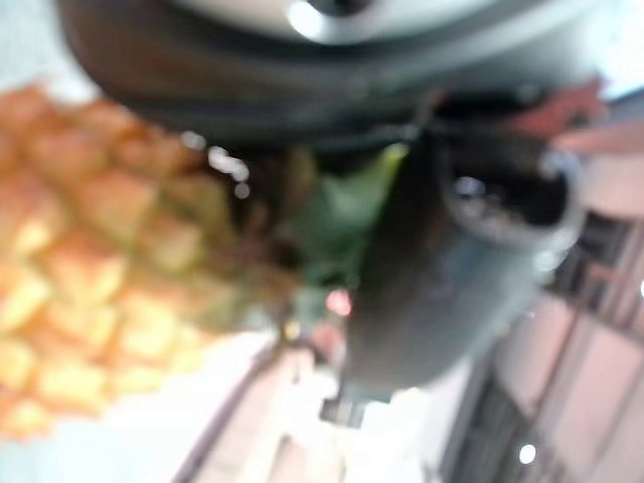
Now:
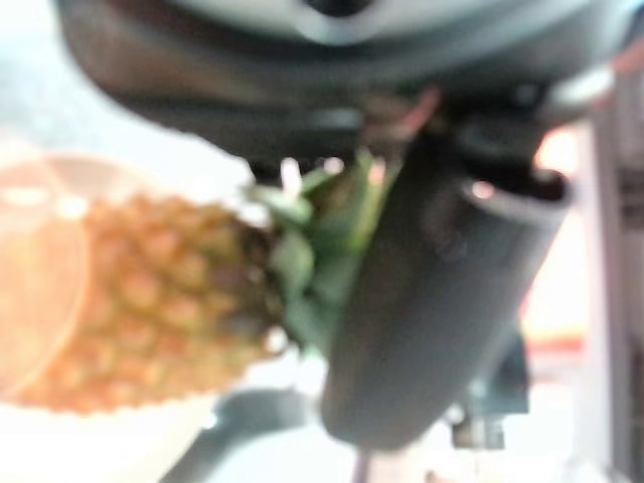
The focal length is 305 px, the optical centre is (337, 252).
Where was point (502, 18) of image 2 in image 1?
on the gripper
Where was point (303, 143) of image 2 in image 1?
on the gripper
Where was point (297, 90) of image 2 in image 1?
on the gripper
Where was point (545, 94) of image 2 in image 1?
on the gripper
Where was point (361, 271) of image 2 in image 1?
on the gripper
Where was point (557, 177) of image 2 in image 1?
on the gripper
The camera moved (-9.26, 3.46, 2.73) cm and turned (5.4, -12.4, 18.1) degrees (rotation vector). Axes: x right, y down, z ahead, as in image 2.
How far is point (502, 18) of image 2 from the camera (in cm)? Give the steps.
In image 1: it moves with the camera, so can't triangulate
Depth: about 3.7 cm
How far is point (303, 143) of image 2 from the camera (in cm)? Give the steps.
In image 1: it moves with the camera, so can't triangulate
Depth: about 6.5 cm
